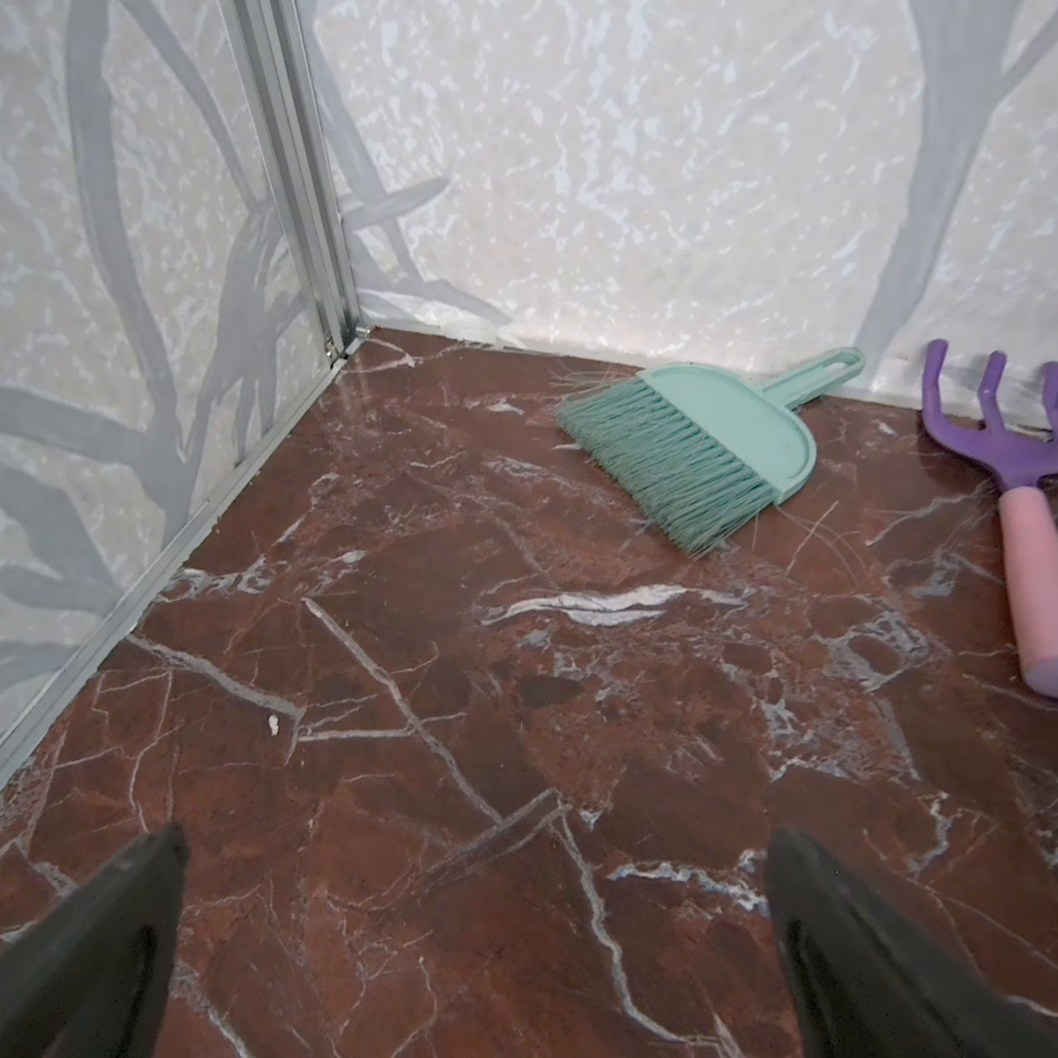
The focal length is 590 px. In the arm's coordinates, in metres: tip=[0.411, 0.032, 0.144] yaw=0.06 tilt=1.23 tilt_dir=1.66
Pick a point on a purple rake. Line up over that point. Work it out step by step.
Purple rake: pixel (1030, 513)
Where the gripper would land: (497, 996)
Error right in the image ≈ 0.257 m
Error up in the image ≈ 0.167 m
Image right, in the arm's axes = (cos(yaw), sin(yaw)) = (cos(0.06), sin(0.06)) = (0.998, 0.060)
Image up, in the arm's axes = (-sin(yaw), cos(yaw)) = (-0.060, 0.998)
Move = error right × image right + error up × image up = 0.257 × (0.998, 0.060) + 0.167 × (-0.060, 0.998) = (0.246, 0.182) m
Goal = tip + move = (0.411, 0.032) + (0.246, 0.182) = (0.657, 0.214) m
Length of the move = √(0.246² + 0.182²) = 0.306 m
Lined up before the move (within 0.02 m)? 0.306 ≥ 0.02, so no
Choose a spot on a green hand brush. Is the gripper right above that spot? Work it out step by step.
Green hand brush: pixel (690, 460)
Where the gripper would land: (497, 996)
Error right in the image ≈ 0.115 m
Error up in the image ≈ 0.223 m
Image right, in the arm's axes = (cos(yaw), sin(yaw)) = (cos(0.06), sin(0.06)) = (0.998, 0.060)
Image up, in the arm's axes = (-sin(yaw), cos(yaw)) = (-0.060, 0.998)
Move = error right × image right + error up × image up = 0.115 × (0.998, 0.060) + 0.223 × (-0.060, 0.998) = (0.101, 0.229) m
Goal = tip + move = (0.411, 0.032) + (0.101, 0.229) = (0.512, 0.261) m
Length of the move = √(0.101² + 0.229²) = 0.250 m
Lined up (within 0.02 m)? 0.250 ≥ 0.02, so no
